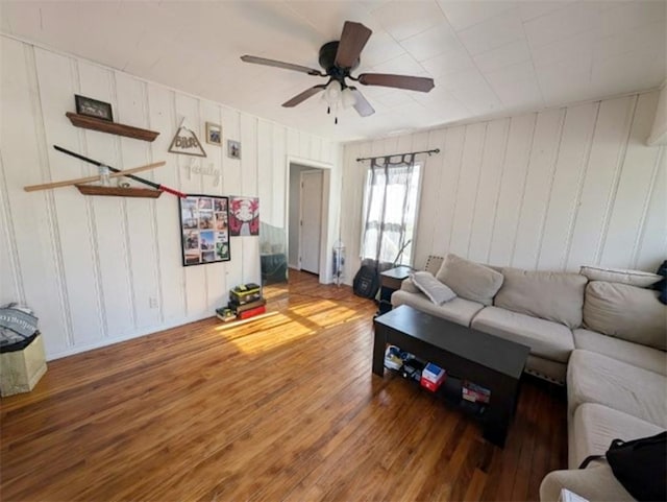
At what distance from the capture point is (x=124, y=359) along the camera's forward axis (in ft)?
7.34

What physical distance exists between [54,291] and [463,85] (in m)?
3.85

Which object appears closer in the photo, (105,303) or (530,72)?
(530,72)

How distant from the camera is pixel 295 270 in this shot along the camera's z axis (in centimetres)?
547

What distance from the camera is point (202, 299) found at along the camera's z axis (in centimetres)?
303

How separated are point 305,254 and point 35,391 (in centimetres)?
394

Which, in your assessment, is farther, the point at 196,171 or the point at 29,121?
the point at 196,171

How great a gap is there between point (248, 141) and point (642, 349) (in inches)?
162

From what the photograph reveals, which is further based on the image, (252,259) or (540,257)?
(252,259)

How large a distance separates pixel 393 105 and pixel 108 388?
11.5ft

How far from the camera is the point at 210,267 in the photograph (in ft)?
9.98

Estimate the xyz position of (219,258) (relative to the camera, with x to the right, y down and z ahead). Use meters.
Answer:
(-1.40, 0.09, 3.09)

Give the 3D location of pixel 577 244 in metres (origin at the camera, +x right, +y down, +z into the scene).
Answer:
(2.40, -0.06, 2.47)

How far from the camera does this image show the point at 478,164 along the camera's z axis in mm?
2992

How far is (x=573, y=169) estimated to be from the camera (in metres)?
2.45

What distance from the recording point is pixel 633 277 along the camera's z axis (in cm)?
207

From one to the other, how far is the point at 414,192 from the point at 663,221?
7.31 feet

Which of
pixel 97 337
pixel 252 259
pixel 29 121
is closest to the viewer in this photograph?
pixel 29 121

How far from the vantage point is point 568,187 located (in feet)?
8.17

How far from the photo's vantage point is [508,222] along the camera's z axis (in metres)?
2.84

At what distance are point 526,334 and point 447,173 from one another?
205 cm

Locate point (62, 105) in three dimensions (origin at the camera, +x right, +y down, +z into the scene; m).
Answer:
(-2.16, -1.15, 2.00)

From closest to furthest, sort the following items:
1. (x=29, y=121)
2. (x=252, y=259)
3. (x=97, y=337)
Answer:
(x=29, y=121) → (x=97, y=337) → (x=252, y=259)
